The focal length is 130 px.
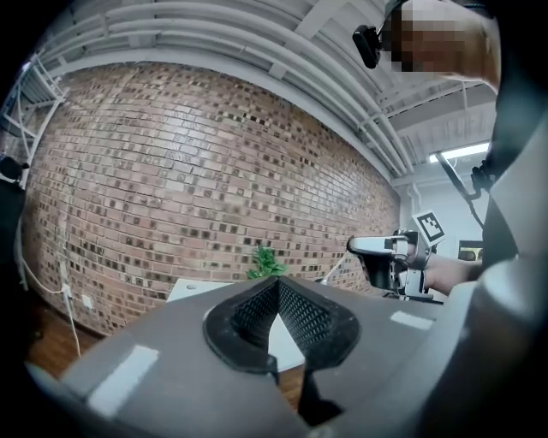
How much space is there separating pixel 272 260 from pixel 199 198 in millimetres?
556

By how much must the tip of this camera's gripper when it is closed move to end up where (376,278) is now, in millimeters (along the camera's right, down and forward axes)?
(197, 73, 99)

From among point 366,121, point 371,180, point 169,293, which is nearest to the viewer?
point 169,293

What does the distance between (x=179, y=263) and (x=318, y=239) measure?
1.034 metres

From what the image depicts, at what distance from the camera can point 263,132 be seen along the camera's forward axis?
0.876 metres

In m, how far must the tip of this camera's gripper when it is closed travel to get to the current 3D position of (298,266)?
0.954

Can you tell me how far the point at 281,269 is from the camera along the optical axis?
28.85 inches

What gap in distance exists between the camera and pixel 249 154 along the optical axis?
0.828m

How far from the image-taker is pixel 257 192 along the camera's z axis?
84.9cm

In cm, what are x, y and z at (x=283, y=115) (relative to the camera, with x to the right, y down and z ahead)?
(7.3, -88.8, 96.7)

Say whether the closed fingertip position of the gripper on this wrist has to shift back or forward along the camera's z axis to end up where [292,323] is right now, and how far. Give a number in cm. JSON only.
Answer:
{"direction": "back", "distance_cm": 2.8}

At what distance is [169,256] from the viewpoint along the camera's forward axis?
595 millimetres

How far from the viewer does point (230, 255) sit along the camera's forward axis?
0.758 metres

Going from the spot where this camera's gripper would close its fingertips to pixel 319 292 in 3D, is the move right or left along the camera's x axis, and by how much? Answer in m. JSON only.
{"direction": "right", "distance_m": 0.023}

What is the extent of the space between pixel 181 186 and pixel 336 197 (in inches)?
50.31

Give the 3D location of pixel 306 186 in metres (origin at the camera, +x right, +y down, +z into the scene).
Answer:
(0.252, -0.245, 1.037)

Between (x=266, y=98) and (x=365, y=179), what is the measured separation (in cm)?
153.8

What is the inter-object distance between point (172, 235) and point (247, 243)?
448mm

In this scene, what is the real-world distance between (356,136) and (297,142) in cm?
121.7

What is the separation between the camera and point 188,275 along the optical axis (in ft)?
2.095

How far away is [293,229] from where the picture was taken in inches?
38.08

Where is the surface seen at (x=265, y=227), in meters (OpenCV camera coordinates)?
(-0.066, 0.073, 0.870)

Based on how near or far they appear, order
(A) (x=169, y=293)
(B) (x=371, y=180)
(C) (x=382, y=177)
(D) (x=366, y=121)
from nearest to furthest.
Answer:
1. (A) (x=169, y=293)
2. (D) (x=366, y=121)
3. (B) (x=371, y=180)
4. (C) (x=382, y=177)

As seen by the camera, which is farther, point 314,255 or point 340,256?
point 340,256

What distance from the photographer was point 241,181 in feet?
2.623

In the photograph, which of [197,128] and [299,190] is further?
[299,190]

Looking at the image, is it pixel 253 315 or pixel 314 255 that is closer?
pixel 253 315
